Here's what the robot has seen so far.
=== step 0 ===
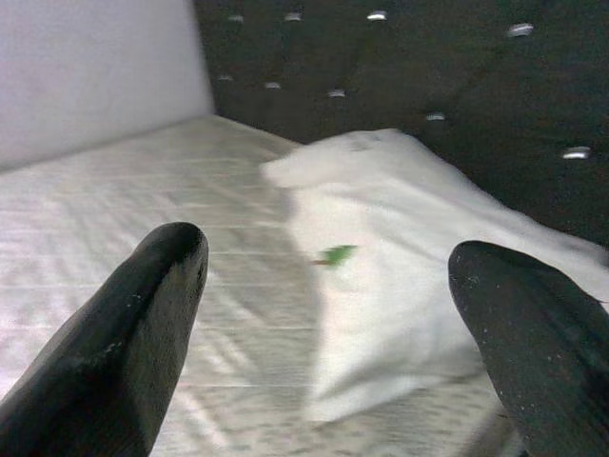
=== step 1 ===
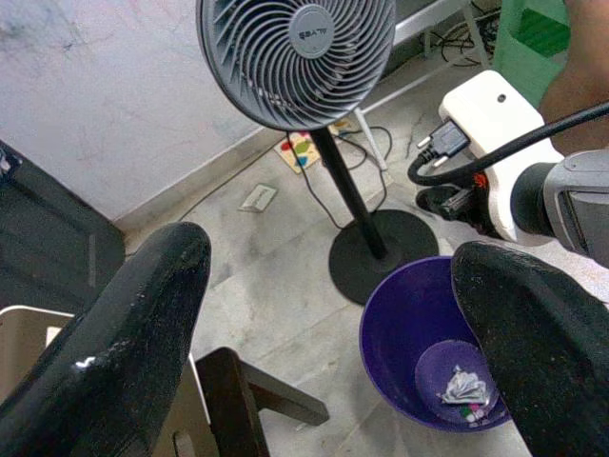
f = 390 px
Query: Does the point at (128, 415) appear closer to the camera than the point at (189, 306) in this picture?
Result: Yes
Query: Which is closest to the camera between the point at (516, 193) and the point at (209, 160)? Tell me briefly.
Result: The point at (516, 193).
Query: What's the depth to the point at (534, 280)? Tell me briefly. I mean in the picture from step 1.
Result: Depth: 7.4 centimetres.
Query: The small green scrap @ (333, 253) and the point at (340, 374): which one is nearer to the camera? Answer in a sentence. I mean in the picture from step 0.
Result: The point at (340, 374) is in front.
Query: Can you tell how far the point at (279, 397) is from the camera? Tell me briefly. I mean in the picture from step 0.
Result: Close to 47.0 centimetres.
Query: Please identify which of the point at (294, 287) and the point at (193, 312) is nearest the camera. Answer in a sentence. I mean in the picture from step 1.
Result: That's the point at (193, 312).
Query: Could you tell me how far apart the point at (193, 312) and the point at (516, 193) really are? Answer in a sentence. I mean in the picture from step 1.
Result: They're about 21.7 centimetres apart.
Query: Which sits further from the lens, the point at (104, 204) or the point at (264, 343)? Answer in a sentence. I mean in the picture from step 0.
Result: The point at (104, 204) lies farther out.
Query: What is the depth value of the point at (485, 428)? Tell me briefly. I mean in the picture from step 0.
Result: 42.8 centimetres from the camera.
